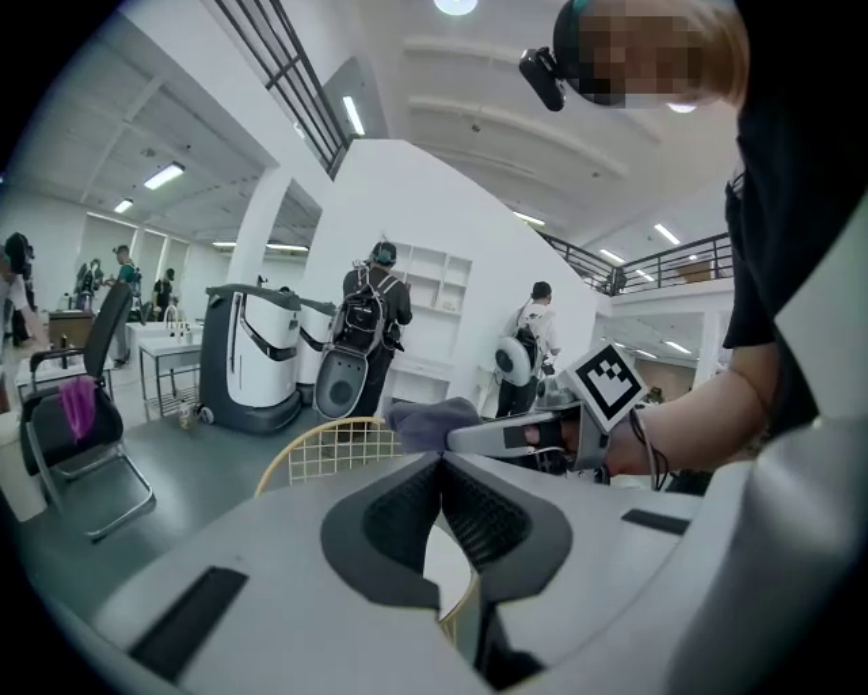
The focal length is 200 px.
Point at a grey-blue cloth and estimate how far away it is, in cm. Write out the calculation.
Position in the image: (421, 425)
Opposite edges: (392, 430), (481, 421)
Size in the image = √((481 − 392)² + (430 − 421)²) = 89 px
Physical size ≈ 9.5 cm
Depth = focal length × physical size ÷ size in the image = 200 × 9.5 ÷ 89 = 21.3 cm
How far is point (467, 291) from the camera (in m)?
2.234
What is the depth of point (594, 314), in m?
2.387
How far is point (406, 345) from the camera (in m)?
2.294
